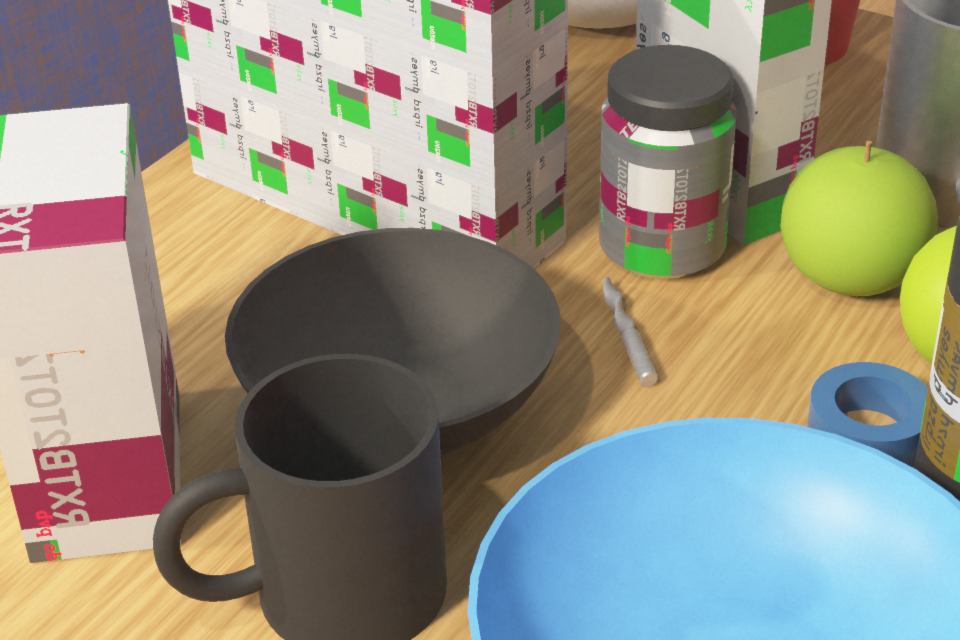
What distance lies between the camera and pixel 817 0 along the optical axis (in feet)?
2.58

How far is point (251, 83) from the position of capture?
847 mm

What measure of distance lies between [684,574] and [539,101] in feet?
0.78

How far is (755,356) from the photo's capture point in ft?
2.57

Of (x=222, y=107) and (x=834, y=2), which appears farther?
(x=834, y=2)

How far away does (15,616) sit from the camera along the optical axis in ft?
2.19

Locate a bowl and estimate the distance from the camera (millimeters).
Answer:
(407, 318), 793 millimeters

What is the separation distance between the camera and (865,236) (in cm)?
77.4

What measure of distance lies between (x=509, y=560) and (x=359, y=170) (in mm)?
262

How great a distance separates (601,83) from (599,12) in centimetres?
4.3

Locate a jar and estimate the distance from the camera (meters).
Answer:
(666, 160), 0.783 meters

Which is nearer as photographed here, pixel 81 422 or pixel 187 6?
pixel 81 422

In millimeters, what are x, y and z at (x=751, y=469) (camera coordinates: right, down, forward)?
(107, 59, 680)

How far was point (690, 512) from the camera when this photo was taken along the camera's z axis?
2.226 feet

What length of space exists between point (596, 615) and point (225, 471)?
0.495 ft

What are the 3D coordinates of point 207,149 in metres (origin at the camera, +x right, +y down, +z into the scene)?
(-0.142, -0.089, 0.897)

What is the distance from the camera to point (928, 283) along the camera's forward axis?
73.7 cm

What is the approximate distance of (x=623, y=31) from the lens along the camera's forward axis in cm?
103.0

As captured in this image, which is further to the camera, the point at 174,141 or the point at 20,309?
the point at 174,141
